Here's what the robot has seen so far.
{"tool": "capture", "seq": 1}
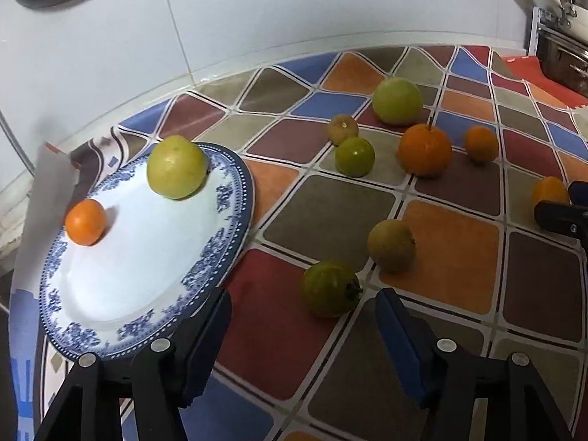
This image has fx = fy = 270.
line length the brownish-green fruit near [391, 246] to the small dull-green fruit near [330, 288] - 4 cm
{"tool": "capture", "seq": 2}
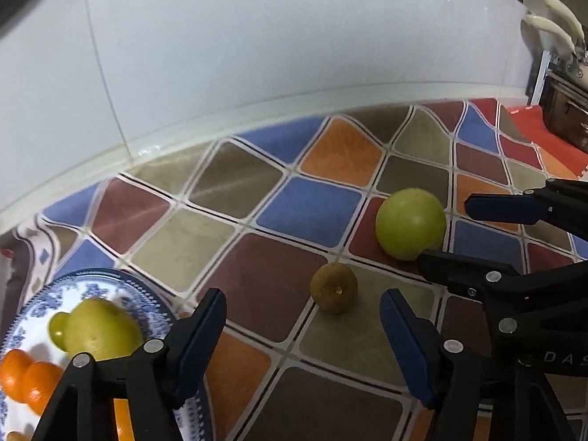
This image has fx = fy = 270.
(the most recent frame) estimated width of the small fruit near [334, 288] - 3 cm
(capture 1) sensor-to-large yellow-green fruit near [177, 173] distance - 18 cm
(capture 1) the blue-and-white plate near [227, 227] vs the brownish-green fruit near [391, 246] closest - The brownish-green fruit
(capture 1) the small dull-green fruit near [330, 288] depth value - 12 cm
